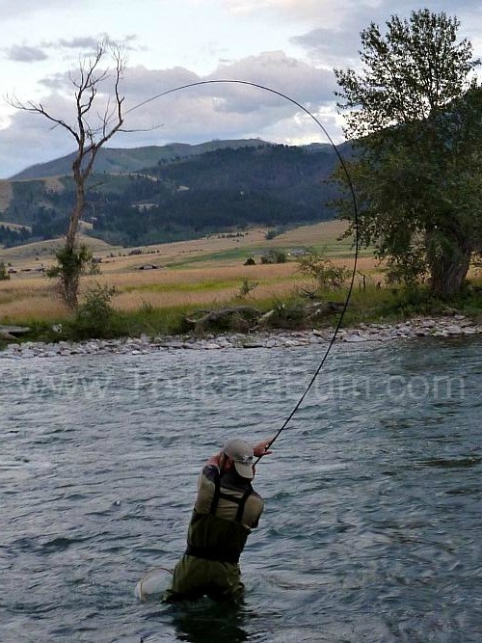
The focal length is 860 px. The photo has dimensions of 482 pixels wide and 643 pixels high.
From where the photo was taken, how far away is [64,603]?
9023 mm

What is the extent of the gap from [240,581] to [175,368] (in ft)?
56.2

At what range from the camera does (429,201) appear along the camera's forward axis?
32844mm

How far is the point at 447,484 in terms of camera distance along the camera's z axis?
12.3 meters

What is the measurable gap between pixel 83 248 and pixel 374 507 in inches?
1171

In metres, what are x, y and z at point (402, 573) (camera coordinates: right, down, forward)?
(1.76, 2.74, 9.31)

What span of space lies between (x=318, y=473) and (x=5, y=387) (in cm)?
1276

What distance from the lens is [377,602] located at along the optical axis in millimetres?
8641

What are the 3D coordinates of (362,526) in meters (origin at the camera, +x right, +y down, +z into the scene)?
(1.55, 2.60, 10.84)

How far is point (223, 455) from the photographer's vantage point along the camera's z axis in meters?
8.21

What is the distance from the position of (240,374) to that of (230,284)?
91.1 feet

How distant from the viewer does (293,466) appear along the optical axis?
13969 millimetres

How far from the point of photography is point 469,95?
3306cm

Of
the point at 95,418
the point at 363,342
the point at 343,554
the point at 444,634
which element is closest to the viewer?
the point at 444,634

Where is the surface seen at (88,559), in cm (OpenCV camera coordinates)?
(-183, 286, 1026)

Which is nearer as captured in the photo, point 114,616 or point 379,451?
point 114,616

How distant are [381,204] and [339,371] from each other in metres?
11.5

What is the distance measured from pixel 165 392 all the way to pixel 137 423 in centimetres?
380

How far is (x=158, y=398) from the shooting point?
68.7 feet

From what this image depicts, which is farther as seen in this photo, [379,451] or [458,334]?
[458,334]

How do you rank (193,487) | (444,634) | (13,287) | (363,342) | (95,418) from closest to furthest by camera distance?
(444,634)
(193,487)
(95,418)
(363,342)
(13,287)

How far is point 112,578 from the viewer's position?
962 cm

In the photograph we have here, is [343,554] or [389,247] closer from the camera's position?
[343,554]
